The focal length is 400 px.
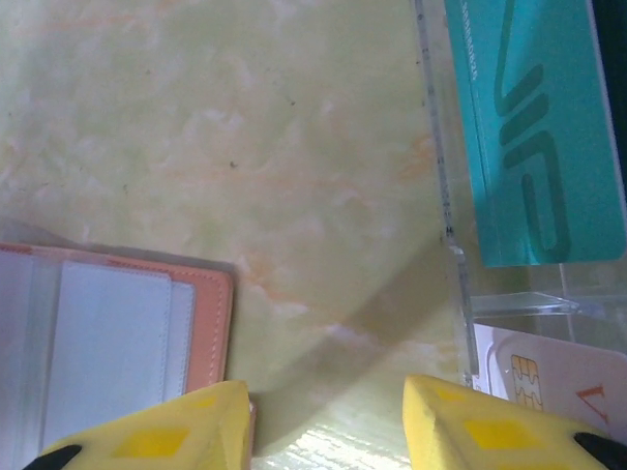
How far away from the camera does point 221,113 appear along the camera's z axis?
5.83 inches

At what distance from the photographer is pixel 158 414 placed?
7.4cm

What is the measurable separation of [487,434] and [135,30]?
18.8cm

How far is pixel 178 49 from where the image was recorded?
0.158 meters

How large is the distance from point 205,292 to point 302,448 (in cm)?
6.1

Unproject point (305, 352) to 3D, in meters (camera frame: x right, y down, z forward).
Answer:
(-0.002, 0.038, 0.130)

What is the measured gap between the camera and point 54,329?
168 millimetres

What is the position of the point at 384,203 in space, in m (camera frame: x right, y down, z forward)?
(0.021, -0.010, 0.122)

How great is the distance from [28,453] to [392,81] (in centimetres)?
20.6

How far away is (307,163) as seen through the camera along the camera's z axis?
133 mm

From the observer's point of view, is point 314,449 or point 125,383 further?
point 125,383

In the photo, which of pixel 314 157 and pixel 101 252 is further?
pixel 101 252

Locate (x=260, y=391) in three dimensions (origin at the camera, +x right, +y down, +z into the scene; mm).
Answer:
(-18, 53, 136)

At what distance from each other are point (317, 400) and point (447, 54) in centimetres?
11.2

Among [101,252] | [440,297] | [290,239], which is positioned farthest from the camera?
[101,252]

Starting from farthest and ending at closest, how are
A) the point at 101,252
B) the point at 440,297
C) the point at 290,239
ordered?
1. the point at 101,252
2. the point at 290,239
3. the point at 440,297

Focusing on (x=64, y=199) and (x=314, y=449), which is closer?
(x=314, y=449)

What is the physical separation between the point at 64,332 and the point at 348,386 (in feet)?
0.385

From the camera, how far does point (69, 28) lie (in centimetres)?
18.5

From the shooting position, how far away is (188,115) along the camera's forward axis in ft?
0.505

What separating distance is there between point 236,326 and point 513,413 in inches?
3.71

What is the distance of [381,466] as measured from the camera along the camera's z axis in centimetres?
11.8

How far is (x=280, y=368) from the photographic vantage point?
13.3 cm
